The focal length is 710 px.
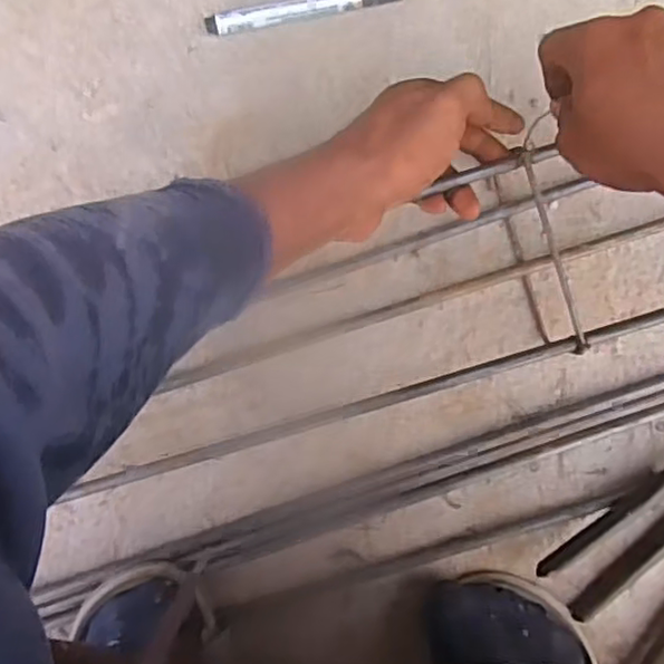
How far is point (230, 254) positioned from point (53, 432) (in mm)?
104

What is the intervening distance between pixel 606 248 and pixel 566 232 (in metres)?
0.03

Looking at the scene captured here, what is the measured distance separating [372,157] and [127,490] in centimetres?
32.6

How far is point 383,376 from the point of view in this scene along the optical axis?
1.773 feet

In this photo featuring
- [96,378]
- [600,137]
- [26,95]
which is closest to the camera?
[96,378]

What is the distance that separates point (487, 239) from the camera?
532 mm

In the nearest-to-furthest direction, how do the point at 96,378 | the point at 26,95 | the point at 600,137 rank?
the point at 96,378
the point at 600,137
the point at 26,95

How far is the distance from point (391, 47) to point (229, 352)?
10.03 inches

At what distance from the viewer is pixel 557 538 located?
1.837 feet

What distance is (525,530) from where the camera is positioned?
56.3 centimetres

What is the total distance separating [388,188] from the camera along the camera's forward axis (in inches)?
14.77

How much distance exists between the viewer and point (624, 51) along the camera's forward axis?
1.151ft

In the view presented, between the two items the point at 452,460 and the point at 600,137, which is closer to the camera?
the point at 600,137

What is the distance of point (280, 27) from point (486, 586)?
0.44m

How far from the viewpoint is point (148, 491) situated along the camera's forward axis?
0.55 meters

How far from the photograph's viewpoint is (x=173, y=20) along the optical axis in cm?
50.7

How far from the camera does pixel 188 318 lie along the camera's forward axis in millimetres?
304

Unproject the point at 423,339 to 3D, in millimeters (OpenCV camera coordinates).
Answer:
(68, 4, 538)

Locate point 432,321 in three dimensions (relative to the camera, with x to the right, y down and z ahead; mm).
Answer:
(75, -9, 536)

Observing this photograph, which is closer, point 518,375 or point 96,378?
point 96,378

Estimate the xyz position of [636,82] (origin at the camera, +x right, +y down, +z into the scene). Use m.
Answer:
(0.149, -0.122, 0.341)

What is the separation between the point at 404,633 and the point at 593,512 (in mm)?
168
